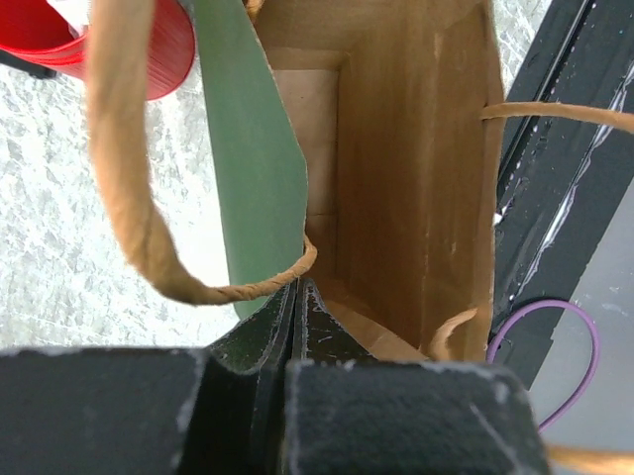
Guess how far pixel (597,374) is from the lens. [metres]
0.436 m
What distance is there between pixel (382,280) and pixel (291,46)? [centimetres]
20.3 cm
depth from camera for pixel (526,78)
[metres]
0.379 m
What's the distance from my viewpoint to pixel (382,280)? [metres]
0.290 m
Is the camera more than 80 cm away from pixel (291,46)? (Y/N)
N
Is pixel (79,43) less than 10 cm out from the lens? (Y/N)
N
